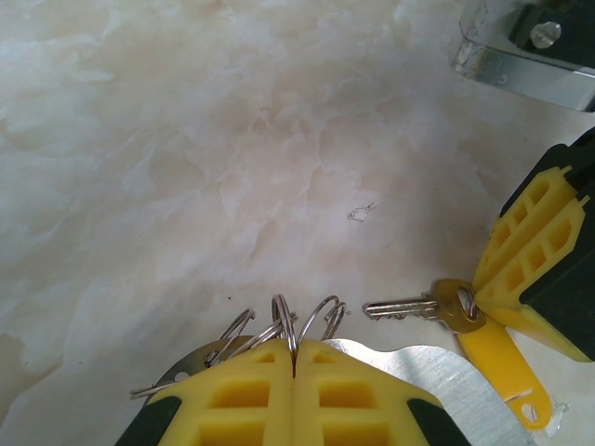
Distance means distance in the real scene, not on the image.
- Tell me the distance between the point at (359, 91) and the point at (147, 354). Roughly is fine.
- 169 mm.
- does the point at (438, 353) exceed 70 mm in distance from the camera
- Yes.
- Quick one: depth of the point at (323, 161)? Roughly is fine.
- 183 mm.
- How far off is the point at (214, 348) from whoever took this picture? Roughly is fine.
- 140 mm.
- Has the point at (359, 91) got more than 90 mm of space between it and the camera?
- Yes.
